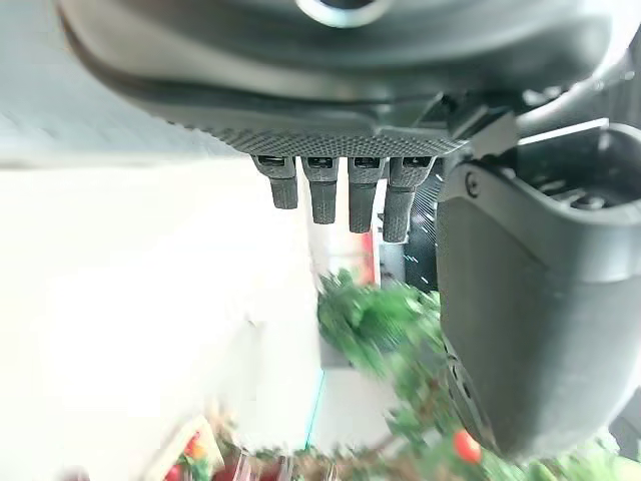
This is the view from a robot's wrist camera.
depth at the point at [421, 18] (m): 0.04
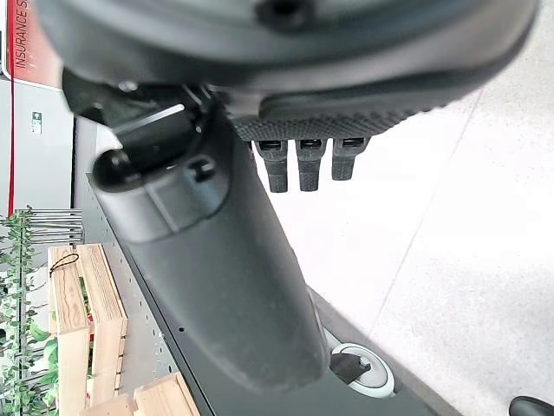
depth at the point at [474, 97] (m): 0.46
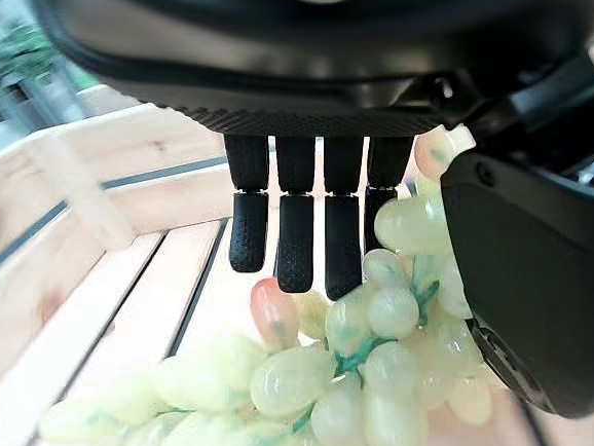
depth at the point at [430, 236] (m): 0.10
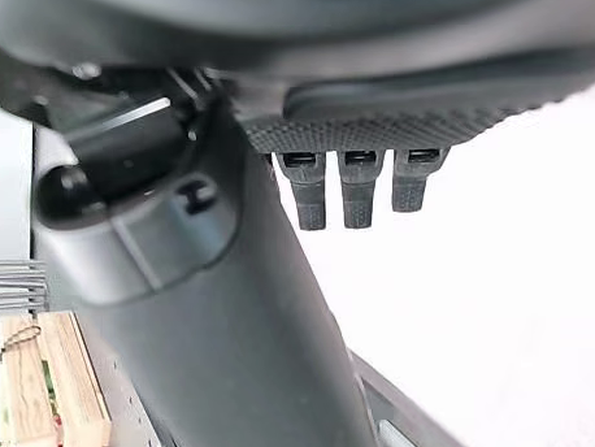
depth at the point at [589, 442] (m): 0.43
